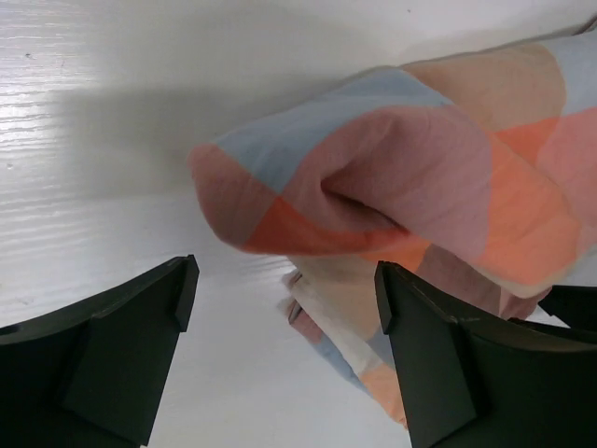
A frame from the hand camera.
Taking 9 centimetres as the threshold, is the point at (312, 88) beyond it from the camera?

Yes.

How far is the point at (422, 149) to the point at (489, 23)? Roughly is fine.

About 11 centimetres.

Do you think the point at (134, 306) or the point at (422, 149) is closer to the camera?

The point at (134, 306).

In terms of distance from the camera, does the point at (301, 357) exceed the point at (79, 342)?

Yes.

